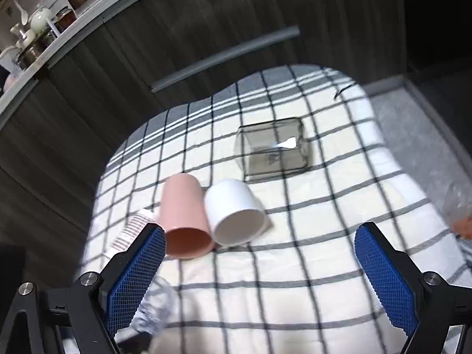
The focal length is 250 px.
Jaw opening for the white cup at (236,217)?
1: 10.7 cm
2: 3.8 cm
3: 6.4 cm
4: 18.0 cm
3

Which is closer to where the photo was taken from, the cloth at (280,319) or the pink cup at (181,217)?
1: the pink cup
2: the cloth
2

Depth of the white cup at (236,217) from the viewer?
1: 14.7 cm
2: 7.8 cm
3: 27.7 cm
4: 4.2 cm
3

